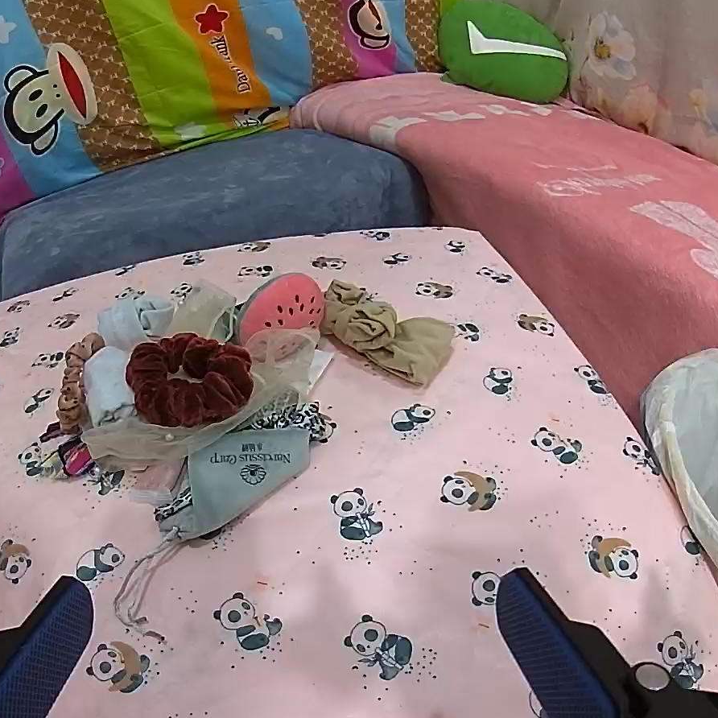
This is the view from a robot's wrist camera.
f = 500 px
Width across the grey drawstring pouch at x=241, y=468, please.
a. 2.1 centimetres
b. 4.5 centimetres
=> b
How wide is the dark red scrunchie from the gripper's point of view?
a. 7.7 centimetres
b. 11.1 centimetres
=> a
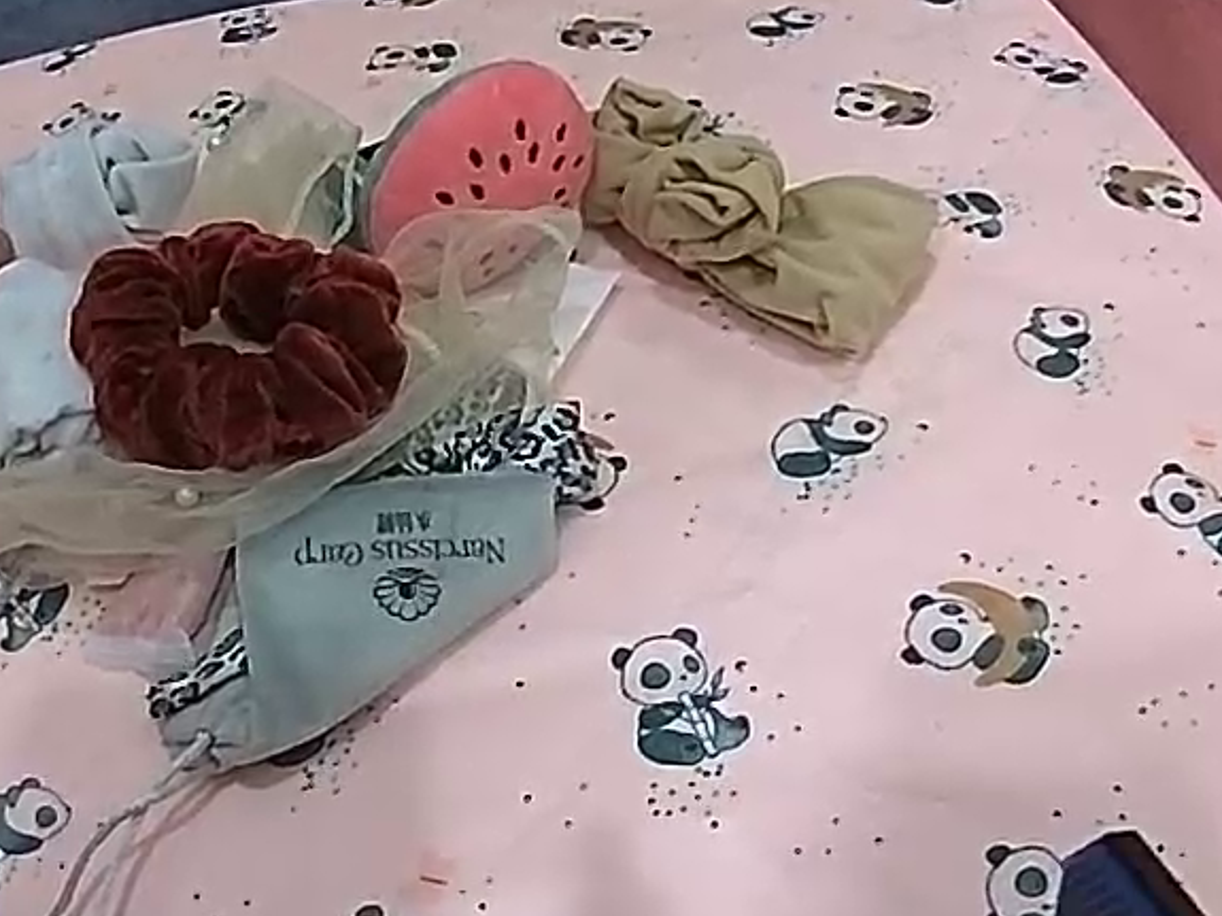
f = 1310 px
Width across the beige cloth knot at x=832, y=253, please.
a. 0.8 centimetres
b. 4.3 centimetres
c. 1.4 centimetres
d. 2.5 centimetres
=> b
